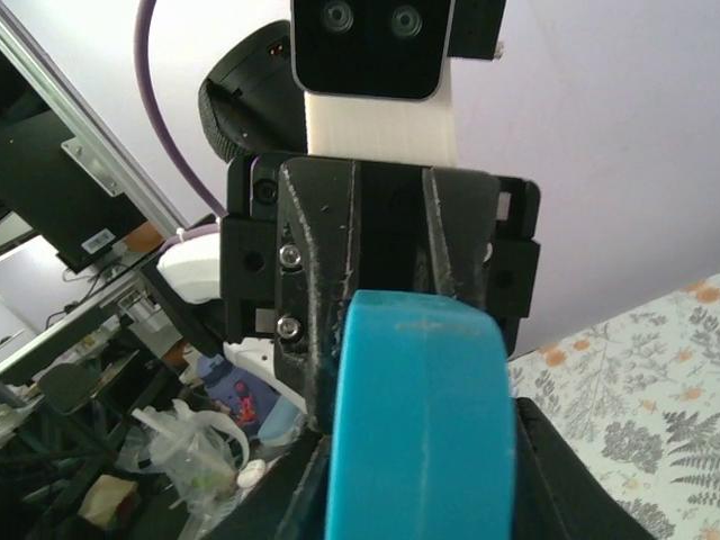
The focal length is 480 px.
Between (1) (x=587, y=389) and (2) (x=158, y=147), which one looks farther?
(2) (x=158, y=147)

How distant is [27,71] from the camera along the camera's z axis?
0.671 m

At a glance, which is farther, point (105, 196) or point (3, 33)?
point (105, 196)

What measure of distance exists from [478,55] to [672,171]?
1.956 ft

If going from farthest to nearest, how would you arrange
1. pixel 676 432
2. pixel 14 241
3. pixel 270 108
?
pixel 14 241 → pixel 676 432 → pixel 270 108

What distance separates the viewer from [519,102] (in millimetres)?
597

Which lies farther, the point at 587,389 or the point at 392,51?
the point at 587,389

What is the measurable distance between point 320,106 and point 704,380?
0.540m

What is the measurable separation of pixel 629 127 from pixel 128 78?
661 millimetres

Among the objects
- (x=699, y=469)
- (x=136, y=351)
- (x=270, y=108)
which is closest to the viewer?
(x=270, y=108)

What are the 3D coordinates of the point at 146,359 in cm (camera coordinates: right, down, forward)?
(-156.0, 65.7, 360.8)

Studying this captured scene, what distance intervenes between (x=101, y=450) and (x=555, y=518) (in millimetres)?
3651

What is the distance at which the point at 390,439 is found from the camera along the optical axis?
0.201 ft

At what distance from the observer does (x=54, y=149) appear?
78.7 cm

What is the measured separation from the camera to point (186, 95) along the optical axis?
0.662 metres

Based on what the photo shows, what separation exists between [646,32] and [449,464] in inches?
25.55

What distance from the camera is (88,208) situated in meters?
0.794

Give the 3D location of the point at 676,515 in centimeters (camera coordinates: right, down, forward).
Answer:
(28.0, 21.7, 40.6)

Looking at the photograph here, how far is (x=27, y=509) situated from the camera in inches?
114.42

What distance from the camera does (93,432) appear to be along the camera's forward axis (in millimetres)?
3146

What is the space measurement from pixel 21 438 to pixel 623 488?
3507mm

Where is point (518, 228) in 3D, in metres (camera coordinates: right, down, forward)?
(0.053, -0.014, 0.158)

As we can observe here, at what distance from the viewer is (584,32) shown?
0.550m
